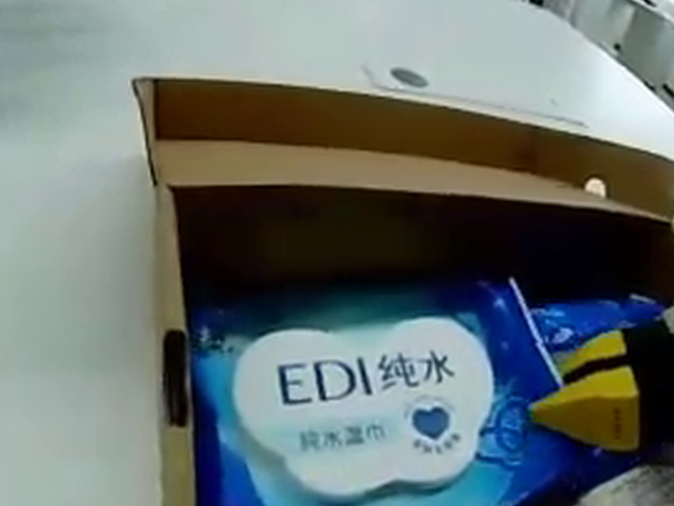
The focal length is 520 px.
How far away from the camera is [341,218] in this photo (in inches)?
8.16

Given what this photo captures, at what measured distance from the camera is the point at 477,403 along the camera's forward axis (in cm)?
21.1

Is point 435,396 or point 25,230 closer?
point 435,396

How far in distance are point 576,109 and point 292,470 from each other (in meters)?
0.615

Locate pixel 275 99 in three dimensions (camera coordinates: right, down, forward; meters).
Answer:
(-0.036, -0.098, 0.323)

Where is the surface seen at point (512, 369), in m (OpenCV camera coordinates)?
(0.081, 0.049, 0.223)

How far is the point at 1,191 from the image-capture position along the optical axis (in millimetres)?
274

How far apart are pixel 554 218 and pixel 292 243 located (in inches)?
5.14

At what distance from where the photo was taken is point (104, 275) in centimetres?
25.0

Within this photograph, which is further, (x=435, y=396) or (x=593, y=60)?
(x=593, y=60)

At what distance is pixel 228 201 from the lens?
0.619 feet

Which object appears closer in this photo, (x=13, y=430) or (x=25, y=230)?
(x=13, y=430)

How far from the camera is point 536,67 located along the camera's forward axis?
0.695m

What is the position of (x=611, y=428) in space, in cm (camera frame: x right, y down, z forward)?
(11.1, 6.2, 17.5)

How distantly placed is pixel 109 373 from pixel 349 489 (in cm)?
11.7

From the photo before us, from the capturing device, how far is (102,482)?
17.8 centimetres

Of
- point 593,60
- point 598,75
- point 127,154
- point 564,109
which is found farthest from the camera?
point 593,60

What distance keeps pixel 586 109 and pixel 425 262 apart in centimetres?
54.1

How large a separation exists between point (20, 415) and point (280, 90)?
243mm

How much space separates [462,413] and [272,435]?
0.262 feet

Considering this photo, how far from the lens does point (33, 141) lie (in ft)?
1.037

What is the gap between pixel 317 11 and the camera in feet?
2.043

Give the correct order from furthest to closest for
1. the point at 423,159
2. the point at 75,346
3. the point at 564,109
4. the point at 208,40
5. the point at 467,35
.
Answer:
the point at 467,35, the point at 564,109, the point at 208,40, the point at 423,159, the point at 75,346
